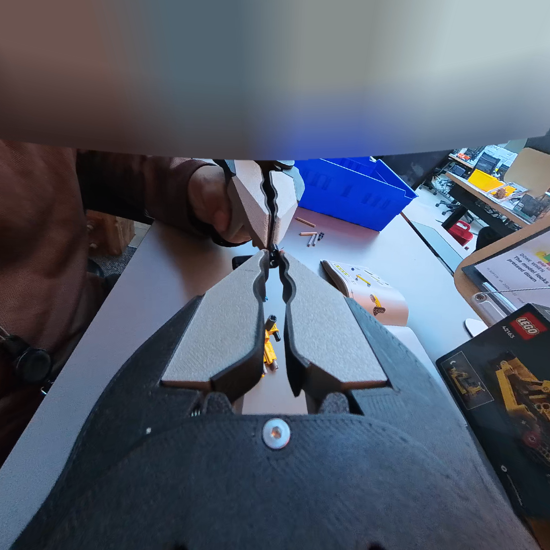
1. Give me the depth of the spot at pixel (154, 320).
0.210 m
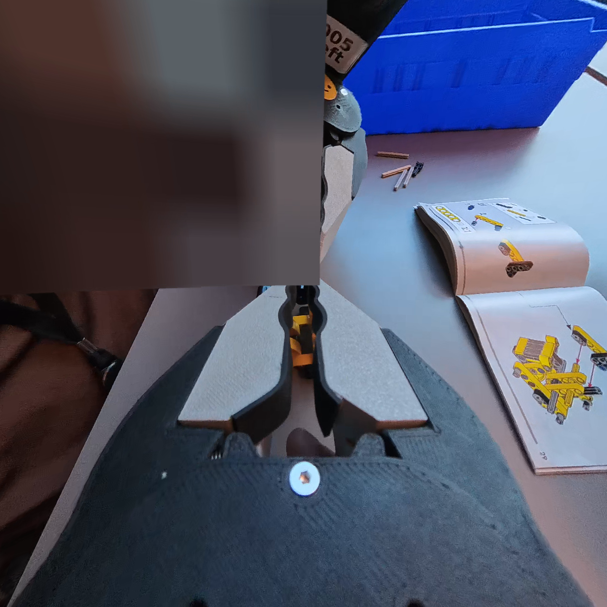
2. Give me the depth of the spot at pixel (86, 495).
0.051 m
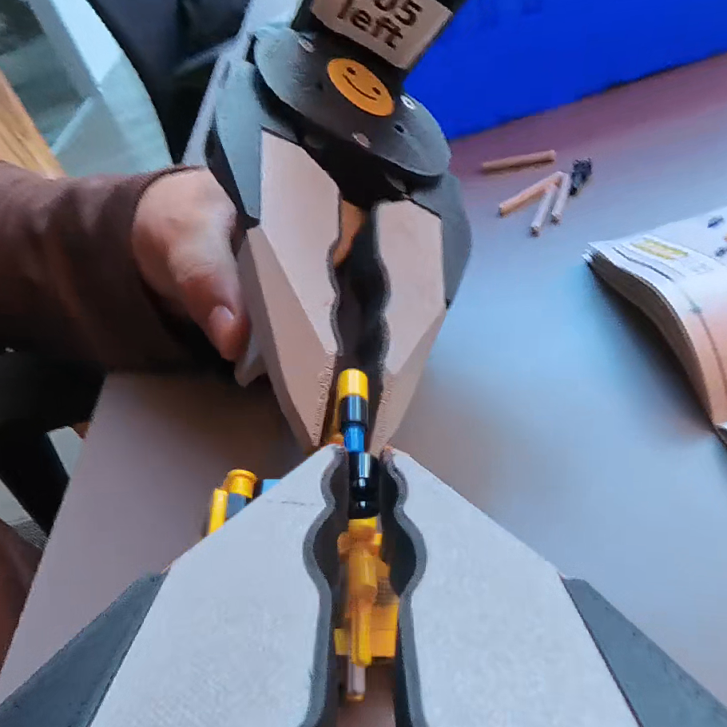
3. Give me the depth of the spot at pixel (339, 378).
0.169 m
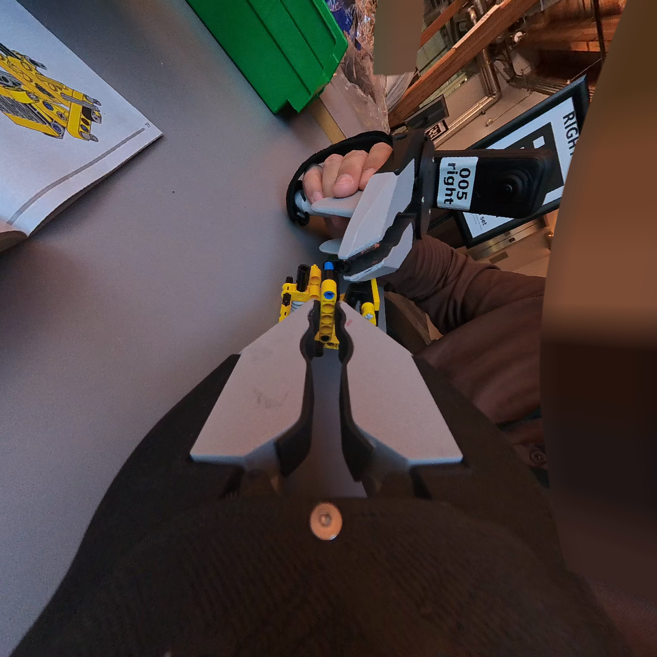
4. Give me the depth of the spot at pixel (258, 351).
0.097 m
